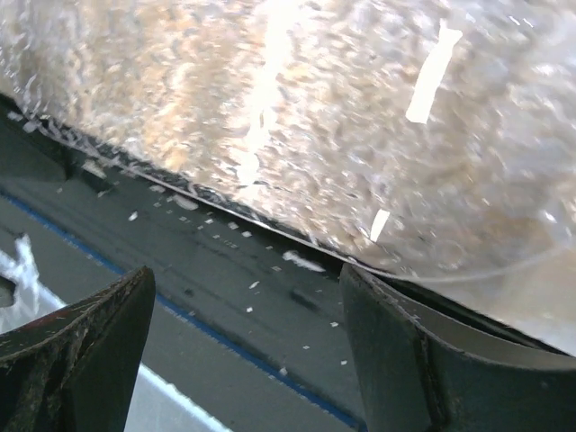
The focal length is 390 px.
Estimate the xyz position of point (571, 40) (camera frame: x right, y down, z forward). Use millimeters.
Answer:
(72, -44, 104)

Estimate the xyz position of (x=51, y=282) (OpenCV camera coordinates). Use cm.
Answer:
(-16.3, 4.5, 25.4)

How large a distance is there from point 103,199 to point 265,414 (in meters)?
0.14

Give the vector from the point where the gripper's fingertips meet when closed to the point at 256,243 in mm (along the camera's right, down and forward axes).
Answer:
(2, -10, 21)

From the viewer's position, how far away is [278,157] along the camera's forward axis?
0.499 feet

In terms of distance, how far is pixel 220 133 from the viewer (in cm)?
16.2

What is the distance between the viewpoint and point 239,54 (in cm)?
14.7

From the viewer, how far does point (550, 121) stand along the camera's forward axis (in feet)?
0.36

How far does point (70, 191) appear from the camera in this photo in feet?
0.73

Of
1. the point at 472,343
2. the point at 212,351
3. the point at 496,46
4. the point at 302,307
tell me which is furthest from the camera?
the point at 212,351

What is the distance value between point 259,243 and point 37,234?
0.17 metres

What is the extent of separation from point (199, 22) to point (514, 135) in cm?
11.8

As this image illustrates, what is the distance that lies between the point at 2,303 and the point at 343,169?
144 millimetres

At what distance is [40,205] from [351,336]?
0.22 meters

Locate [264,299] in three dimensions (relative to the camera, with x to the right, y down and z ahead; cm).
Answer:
(-1.1, 3.8, 17.6)

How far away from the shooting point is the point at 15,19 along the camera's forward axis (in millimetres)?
203

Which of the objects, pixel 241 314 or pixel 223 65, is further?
pixel 241 314

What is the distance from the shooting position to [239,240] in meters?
0.17

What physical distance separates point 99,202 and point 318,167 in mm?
136

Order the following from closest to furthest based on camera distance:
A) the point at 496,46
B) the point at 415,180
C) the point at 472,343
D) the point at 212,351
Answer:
the point at 472,343 → the point at 496,46 → the point at 415,180 → the point at 212,351

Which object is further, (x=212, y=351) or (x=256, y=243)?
(x=212, y=351)

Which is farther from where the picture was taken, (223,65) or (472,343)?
(223,65)

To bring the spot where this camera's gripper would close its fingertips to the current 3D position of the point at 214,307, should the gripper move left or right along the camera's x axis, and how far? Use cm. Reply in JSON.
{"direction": "left", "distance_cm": 2.1}

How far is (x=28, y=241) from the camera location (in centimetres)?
25.5

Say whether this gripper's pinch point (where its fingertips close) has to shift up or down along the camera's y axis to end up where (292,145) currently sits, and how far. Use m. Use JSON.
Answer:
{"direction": "up", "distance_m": 0.048}

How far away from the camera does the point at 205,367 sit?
201mm

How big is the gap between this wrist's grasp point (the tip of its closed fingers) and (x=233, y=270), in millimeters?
33
